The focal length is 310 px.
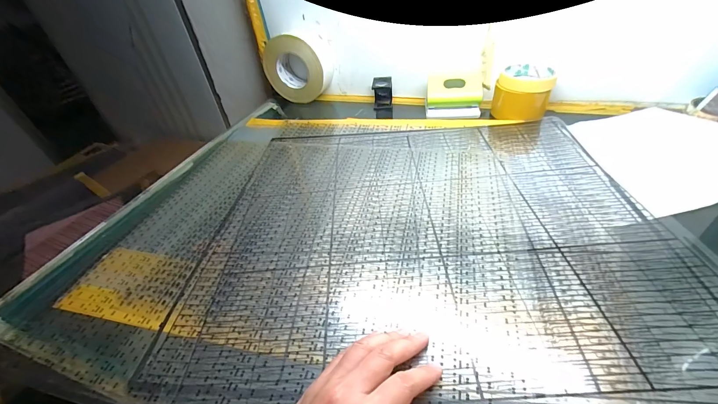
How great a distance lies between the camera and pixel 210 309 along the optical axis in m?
0.312

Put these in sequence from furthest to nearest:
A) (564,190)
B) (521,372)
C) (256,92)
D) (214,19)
(256,92)
(214,19)
(564,190)
(521,372)

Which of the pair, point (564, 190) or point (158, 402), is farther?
point (564, 190)

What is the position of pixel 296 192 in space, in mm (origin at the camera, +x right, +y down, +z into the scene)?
(-91, -13, 447)

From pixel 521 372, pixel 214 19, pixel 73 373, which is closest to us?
pixel 521 372

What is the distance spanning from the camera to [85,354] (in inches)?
11.44

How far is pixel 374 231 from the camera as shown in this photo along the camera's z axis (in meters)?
0.369

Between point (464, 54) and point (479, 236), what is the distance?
416 mm

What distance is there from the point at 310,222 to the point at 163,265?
0.589 ft

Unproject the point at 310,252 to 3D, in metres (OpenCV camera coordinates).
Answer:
(-0.056, 0.058, 0.354)

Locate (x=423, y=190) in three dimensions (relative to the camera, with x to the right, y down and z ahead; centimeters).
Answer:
(8.9, -1.5, 42.1)

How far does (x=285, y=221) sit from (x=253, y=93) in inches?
30.12

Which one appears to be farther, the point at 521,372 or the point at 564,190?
the point at 564,190

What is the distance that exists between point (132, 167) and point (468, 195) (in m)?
1.117

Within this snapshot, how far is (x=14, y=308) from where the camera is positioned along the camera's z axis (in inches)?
13.72

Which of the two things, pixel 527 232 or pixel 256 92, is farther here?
pixel 256 92

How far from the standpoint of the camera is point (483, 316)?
0.274 meters

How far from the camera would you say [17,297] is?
0.358 m

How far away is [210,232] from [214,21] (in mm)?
747

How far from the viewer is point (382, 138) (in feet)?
1.805

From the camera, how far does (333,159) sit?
51.0cm

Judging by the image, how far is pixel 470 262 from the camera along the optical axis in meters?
0.322

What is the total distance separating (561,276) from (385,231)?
18.4 centimetres
